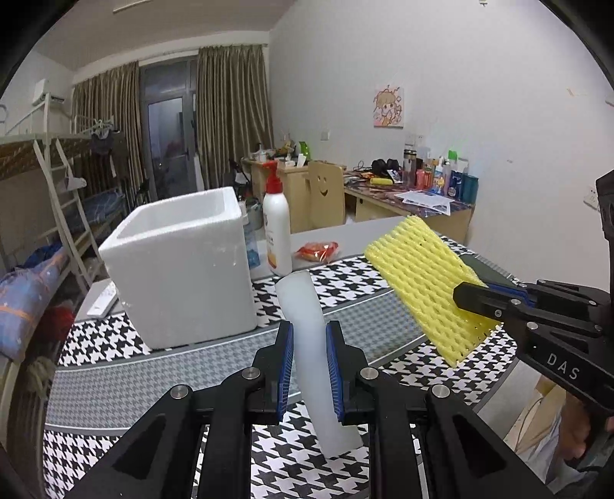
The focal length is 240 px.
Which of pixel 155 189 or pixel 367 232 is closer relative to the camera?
pixel 367 232

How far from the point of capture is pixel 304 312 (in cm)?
11.9

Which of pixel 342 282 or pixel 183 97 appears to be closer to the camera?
pixel 342 282

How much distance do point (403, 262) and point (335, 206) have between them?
3.483 ft

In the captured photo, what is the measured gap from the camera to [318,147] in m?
2.219

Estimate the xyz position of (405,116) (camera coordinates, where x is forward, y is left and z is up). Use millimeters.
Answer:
(1174, -608, 946)

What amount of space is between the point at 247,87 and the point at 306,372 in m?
3.917

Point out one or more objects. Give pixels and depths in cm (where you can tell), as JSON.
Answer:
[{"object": "yellow foam net", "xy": [426, 284]}, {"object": "white foam box", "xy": [180, 269], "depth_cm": 22.0}, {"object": "pump bottle", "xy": [277, 234], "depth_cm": 37.1}, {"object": "white foam strip", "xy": [313, 346], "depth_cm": 11.1}]

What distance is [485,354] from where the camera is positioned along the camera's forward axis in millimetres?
235

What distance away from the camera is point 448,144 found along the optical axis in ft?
3.265

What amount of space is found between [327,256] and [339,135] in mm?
1827

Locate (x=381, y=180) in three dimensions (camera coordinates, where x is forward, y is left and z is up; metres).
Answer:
(1.131, -0.377, 0.449)

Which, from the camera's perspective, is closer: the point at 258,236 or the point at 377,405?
the point at 377,405

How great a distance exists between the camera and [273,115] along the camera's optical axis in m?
3.068

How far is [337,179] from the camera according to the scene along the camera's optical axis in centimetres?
107.0

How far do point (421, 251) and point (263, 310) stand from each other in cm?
24.0

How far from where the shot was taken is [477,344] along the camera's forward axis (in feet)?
0.412

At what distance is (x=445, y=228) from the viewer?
0.888m
